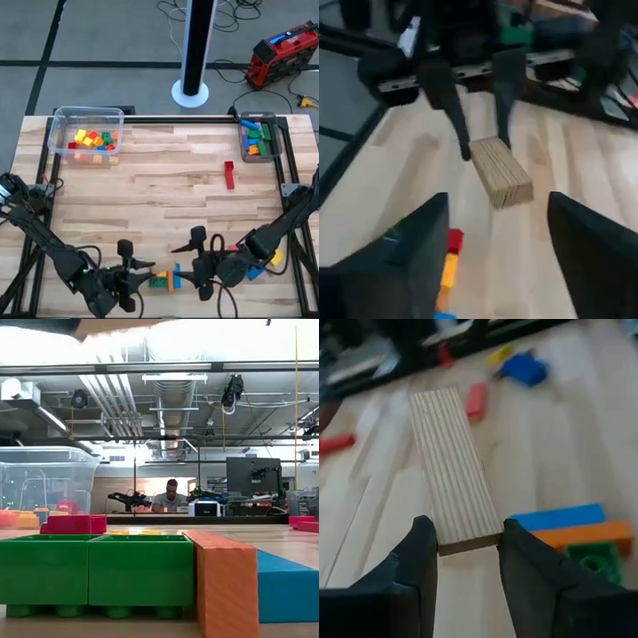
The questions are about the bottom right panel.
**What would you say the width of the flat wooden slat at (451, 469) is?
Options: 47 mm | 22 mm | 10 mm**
22 mm

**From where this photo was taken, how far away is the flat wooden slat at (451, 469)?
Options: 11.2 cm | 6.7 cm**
11.2 cm

